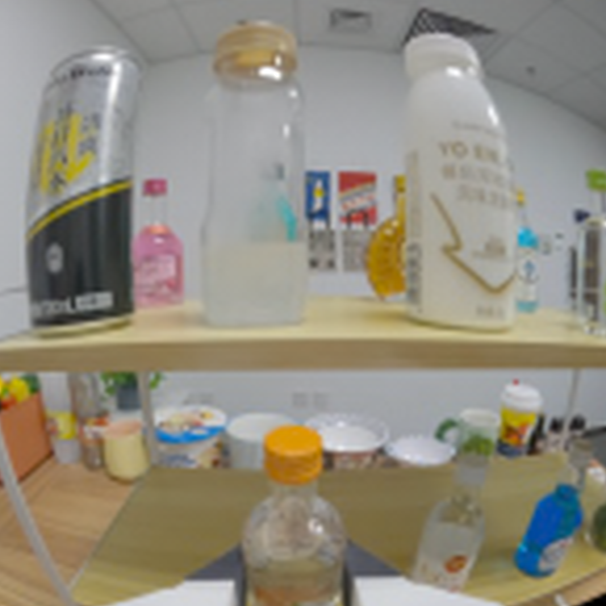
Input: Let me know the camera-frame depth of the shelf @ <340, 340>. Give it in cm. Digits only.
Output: 12.0
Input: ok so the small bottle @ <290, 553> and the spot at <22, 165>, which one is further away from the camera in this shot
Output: spot at <22, 165>
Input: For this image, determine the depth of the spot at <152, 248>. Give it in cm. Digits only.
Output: 24.3
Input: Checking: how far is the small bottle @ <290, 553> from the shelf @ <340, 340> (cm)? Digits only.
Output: 7.0
